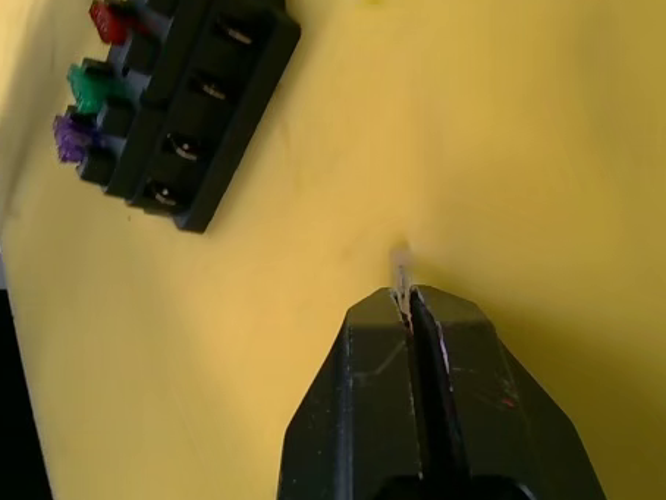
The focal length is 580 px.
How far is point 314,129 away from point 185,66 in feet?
0.12

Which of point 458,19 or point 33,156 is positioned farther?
point 33,156

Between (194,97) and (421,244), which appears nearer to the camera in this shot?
(421,244)

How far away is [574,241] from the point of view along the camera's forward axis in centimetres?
8.7

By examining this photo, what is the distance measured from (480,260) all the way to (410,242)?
1.7 cm

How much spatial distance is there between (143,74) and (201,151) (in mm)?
24

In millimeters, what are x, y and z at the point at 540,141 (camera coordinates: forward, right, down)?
(93, 34, -18)

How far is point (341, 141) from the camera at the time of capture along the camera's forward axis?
0.13 m

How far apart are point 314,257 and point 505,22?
64 millimetres

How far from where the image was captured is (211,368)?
163 mm

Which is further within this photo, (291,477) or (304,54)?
(304,54)

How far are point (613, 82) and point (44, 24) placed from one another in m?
0.33

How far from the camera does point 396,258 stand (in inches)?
4.49

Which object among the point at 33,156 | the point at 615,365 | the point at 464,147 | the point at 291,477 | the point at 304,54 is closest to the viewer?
the point at 291,477

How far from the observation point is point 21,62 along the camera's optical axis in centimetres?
35.9

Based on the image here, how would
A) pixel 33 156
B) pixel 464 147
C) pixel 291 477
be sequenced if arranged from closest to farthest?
pixel 291 477 < pixel 464 147 < pixel 33 156

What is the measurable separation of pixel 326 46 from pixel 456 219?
0.198ft

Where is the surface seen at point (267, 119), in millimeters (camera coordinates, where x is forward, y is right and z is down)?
(155, -17, -35)

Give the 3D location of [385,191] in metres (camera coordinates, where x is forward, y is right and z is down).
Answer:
(0.118, 0.011, -0.012)

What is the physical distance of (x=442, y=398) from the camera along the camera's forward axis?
0.220ft

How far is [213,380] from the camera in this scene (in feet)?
0.53

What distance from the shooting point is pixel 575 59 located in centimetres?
8.9

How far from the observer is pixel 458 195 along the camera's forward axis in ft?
0.34
